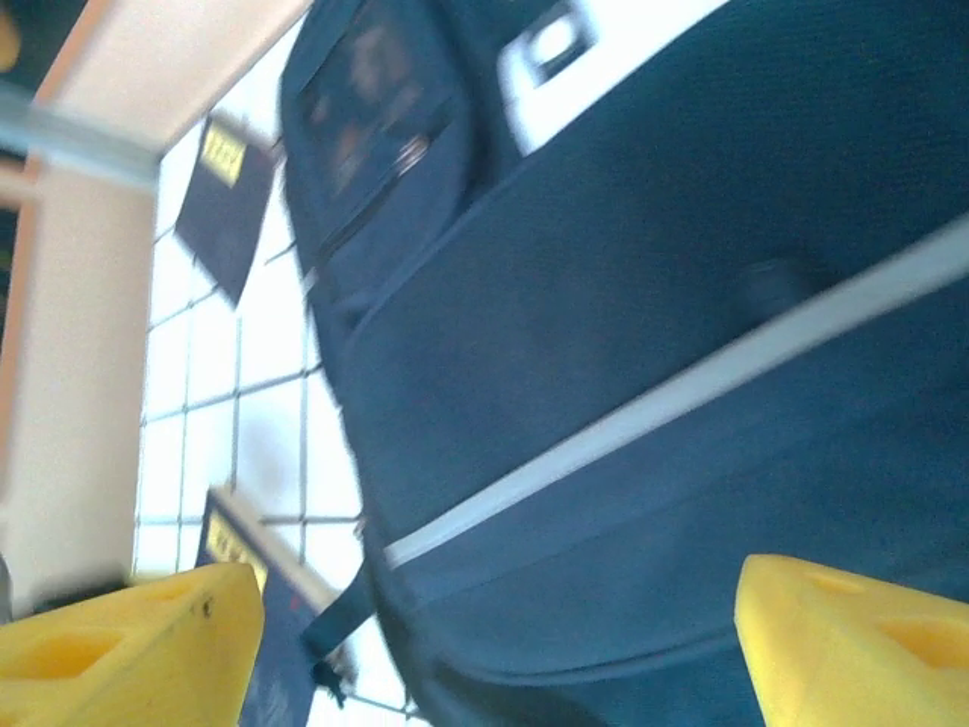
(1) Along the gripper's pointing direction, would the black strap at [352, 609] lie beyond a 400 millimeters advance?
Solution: No.
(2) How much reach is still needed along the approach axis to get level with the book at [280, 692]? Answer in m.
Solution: ~0.179 meters.
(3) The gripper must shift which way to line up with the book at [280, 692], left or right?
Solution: Left.
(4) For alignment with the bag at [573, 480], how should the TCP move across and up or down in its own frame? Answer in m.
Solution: Right 0.025 meters and down 0.040 meters.
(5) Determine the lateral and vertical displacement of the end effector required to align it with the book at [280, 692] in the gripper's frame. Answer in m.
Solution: Left 0.133 meters and down 0.282 meters.
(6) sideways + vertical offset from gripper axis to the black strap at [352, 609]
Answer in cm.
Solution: Left 7.9 centimeters and down 20.4 centimeters.
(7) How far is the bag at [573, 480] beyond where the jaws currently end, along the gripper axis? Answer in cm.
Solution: ~8.1 centimeters.
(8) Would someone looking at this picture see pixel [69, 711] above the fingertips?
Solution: No.
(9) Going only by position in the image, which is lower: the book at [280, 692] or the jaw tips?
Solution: The book at [280, 692].
